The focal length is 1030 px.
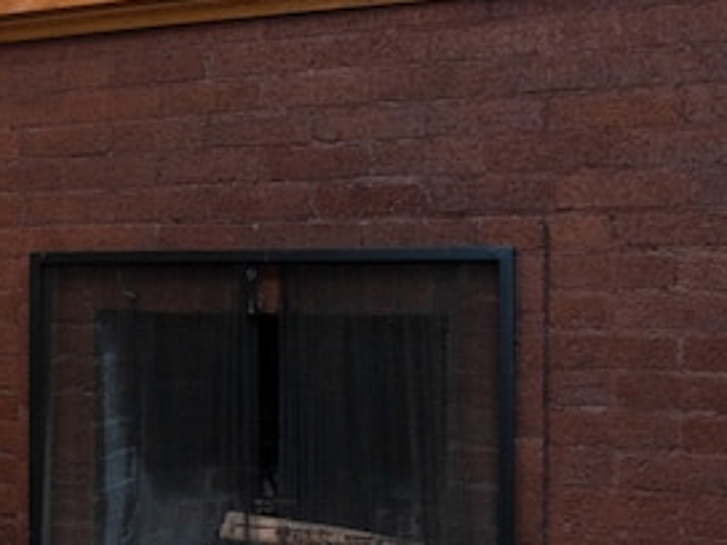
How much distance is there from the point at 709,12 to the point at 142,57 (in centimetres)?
108

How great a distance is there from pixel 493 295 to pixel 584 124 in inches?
13.6

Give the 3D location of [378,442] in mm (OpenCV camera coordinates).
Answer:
(24, 326, 2005)

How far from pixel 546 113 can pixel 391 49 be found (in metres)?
0.32

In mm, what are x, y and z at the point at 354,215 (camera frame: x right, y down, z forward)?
(-22, -111, 2027)

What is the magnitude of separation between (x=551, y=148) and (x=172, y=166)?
758 millimetres

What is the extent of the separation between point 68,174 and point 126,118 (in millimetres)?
184

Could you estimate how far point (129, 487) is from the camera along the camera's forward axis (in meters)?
2.15

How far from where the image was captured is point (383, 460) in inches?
78.8

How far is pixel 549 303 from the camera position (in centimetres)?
194

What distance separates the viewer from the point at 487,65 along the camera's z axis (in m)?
1.97

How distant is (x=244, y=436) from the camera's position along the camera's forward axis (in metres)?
2.06

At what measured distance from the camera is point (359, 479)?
2.01 metres

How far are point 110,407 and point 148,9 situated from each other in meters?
0.84

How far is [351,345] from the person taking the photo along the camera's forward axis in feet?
6.63

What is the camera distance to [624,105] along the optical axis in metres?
1.92

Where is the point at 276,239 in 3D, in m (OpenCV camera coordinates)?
(-0.18, -0.07, 2.07)

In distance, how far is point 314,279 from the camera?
2041 millimetres
